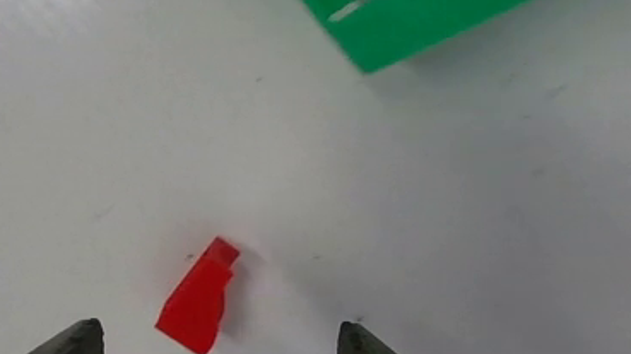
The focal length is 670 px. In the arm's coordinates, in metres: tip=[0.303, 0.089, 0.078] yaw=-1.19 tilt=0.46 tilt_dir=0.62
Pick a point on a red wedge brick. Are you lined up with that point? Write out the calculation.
Red wedge brick: pixel (199, 300)
Spot straight below the gripper: (251, 221)
Error right in the picture ~ -0.015 m
Error up in the picture ~ -0.021 m
Picture right, in the arm's axes = (cos(yaw), sin(yaw)) = (cos(-1.19), sin(-1.19)) = (0.372, -0.928)
Picture up, in the arm's axes = (-sin(yaw), cos(yaw)) = (0.928, 0.372)
Move = error right * picture right + error up * picture up = -0.015 * (0.372, -0.928) + (-0.021) * (0.928, 0.372) = (-0.025, 0.006) m
New position = tip + move = (0.303, 0.089) + (-0.025, 0.006) = (0.278, 0.095) m
Length of the move = sqrt((-0.025)**2 + 0.006**2) = 0.026 m
Lined up (within 0.02 m)? 0.026 >= 0.02, so no
